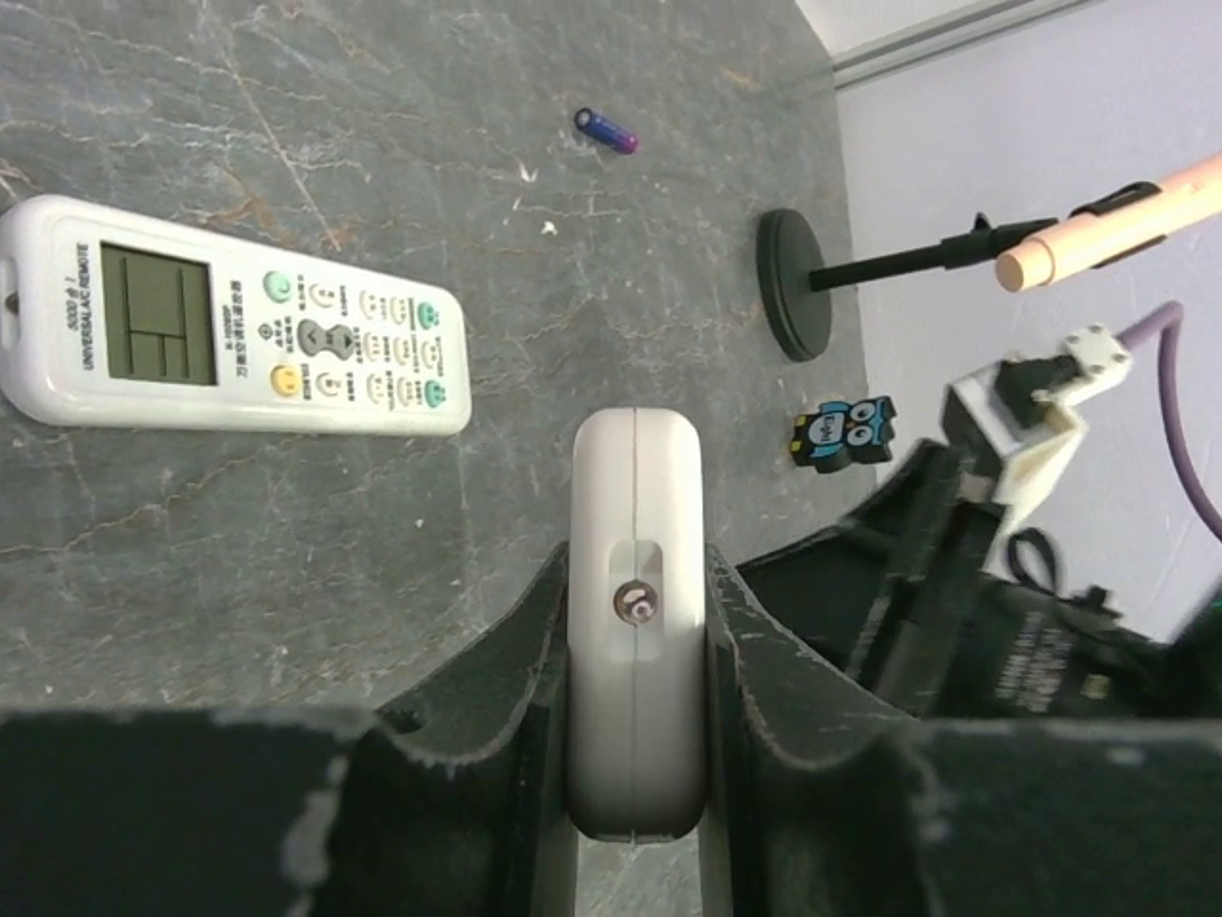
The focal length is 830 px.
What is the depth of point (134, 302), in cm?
18.5
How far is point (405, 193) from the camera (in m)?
0.291
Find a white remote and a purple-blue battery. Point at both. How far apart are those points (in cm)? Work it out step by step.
White remote: pixel (176, 325), depth ≈ 19.4 cm
Purple-blue battery: pixel (587, 119), depth ≈ 39.4 cm
Gap across the image ≈ 15.5 cm
Depth gap = 39.4 - 19.4 = 20.0 cm
Straight-line distance = √(gap across the image² + depth gap²) = √(15.5² + 20.0²) = 25.3 cm
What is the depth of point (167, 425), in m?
0.191
